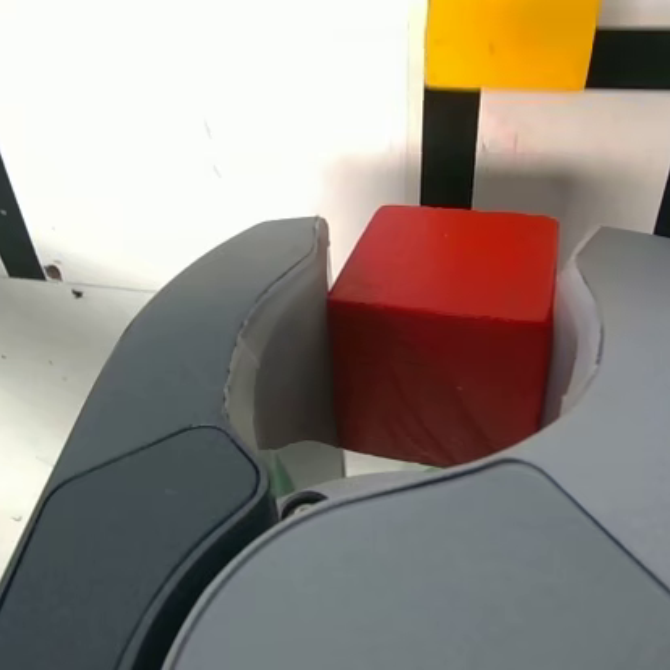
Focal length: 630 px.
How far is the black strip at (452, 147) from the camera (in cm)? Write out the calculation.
True size: about 1.8 cm
Edges: (422, 146), (475, 149)
Apparent size = sqrt((475 - 422)^2 + (149 - 146)^2) = 53 px
Distance from the camera = focal length * true size / apparent size = 630 * 1.8 / 53 = 21.4 cm
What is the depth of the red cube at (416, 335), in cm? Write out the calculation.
True size: about 3.9 cm
Edges: (328, 330), (551, 343)
Apparent size = sqrt((551 - 328)^2 + (343 - 330)^2) = 223 px
Distance from the camera = focal length * true size / apparent size = 630 * 3.9 / 223 = 11.0 cm
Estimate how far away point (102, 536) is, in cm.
6.5
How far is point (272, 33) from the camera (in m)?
0.20
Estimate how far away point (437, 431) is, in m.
0.12
